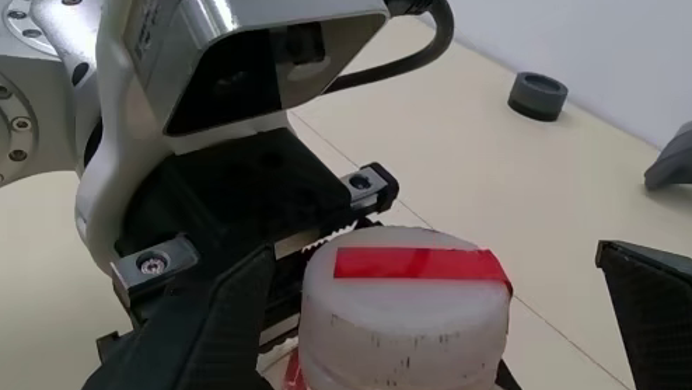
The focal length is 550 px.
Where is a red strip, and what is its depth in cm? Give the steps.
Location: (422, 267)
Edges: (336, 256), (505, 272)
Size in the image = sqrt((505 - 336)^2 + (272 - 256)^2) = 170 px
Real size ≈ 3.4 cm
Distance from the camera = focal length * real size / size in the image = 550 * 3.4 / 170 = 11.0 cm
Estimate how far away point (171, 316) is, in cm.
7.0
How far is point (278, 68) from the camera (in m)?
0.11
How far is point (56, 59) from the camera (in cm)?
16.4
